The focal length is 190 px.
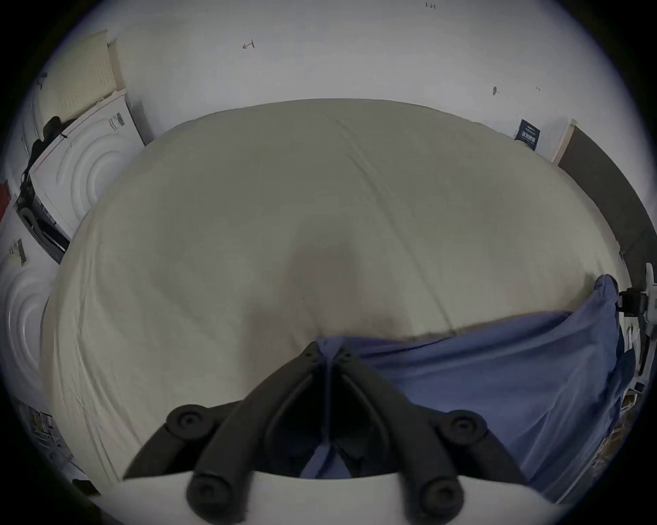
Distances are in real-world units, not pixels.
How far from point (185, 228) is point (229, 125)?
0.42m

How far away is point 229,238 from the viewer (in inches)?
6.43

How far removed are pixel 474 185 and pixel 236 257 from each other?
0.30 m

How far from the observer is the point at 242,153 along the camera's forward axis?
0.27m

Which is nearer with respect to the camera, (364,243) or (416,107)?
(364,243)

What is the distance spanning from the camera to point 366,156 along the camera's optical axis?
0.774 ft

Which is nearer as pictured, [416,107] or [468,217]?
[468,217]

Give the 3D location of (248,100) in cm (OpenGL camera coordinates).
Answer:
(-32.1, 65.6, -55.2)

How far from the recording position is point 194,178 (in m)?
0.24

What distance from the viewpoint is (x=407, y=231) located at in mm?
161

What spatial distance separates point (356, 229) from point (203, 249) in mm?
143

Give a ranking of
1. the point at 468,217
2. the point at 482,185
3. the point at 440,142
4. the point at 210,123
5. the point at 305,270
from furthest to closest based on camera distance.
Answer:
1. the point at 210,123
2. the point at 440,142
3. the point at 482,185
4. the point at 468,217
5. the point at 305,270

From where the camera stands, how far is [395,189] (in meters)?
0.19

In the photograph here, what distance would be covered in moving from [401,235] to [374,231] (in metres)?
0.02

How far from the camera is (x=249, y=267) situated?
14.7 cm

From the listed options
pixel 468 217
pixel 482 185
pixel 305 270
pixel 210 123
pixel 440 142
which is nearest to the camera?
pixel 305 270

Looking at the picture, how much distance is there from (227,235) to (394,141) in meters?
0.29

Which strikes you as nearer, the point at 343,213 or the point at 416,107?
the point at 343,213

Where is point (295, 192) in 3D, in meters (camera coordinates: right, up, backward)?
(-0.036, 0.075, -0.194)

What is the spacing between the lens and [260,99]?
21.82 inches

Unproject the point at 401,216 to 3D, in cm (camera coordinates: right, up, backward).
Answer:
(6.8, 4.4, -17.1)

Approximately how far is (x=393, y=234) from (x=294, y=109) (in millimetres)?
526

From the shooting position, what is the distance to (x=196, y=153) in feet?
0.99
